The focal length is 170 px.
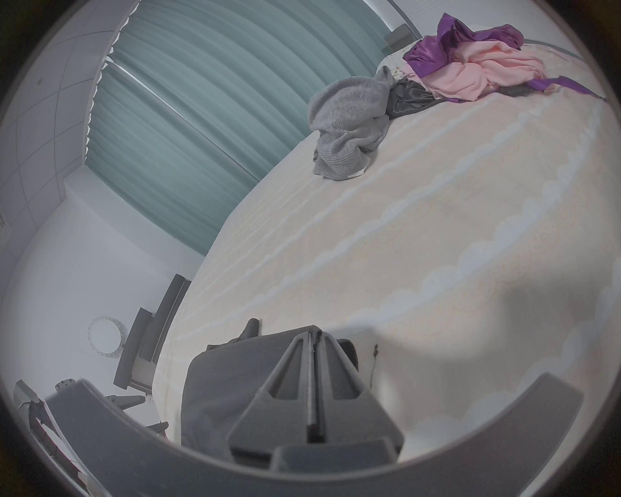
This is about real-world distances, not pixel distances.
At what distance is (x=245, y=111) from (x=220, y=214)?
1.15m

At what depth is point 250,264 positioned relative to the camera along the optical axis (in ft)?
1.03

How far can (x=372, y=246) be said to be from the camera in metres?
0.14

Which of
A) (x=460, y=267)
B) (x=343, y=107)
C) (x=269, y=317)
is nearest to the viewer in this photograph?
(x=460, y=267)

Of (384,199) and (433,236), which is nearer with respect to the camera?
(433,236)

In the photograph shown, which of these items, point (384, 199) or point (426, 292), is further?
point (384, 199)

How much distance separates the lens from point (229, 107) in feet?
3.36

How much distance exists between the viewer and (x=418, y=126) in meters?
0.18

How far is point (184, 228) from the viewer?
1.94 m

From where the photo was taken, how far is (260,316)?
0.19 m

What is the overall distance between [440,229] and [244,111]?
62.10 inches

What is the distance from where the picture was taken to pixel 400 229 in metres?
0.13

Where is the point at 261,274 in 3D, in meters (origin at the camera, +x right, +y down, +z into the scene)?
(-0.076, 0.040, 0.254)

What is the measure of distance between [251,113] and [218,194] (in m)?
0.90

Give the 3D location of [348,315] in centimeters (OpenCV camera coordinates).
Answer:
(2.9, 5.0, 11.7)

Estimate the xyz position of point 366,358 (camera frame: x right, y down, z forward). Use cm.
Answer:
(3.5, 6.8, 9.0)

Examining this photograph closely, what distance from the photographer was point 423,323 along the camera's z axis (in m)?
0.08

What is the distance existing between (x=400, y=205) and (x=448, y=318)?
102 mm

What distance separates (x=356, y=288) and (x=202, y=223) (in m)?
2.29

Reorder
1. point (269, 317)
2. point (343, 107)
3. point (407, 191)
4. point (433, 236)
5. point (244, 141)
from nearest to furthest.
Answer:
point (433, 236), point (407, 191), point (269, 317), point (343, 107), point (244, 141)

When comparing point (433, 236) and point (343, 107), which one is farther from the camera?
point (343, 107)

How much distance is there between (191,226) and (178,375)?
2140 millimetres

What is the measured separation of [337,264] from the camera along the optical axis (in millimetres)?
155
